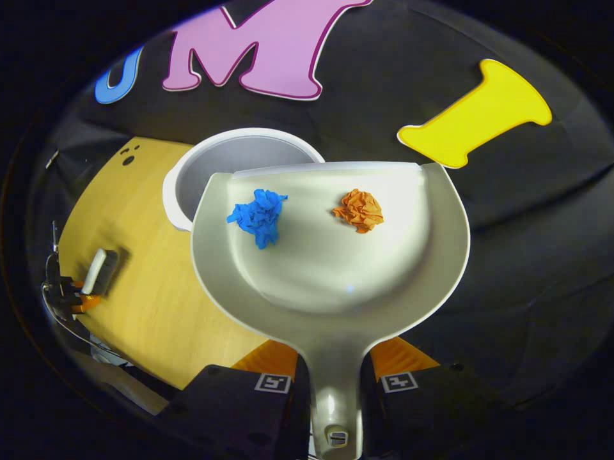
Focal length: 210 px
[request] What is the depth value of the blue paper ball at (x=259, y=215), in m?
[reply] It's about 0.171 m away.
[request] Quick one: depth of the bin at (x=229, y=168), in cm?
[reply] I'd say 34.4 cm.
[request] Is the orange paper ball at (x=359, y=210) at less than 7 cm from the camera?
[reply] no
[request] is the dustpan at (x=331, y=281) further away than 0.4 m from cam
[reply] no
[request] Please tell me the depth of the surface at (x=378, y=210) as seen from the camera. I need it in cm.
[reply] About 15.9 cm from the camera.
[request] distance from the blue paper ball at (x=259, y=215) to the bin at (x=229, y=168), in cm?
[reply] About 23.2 cm.
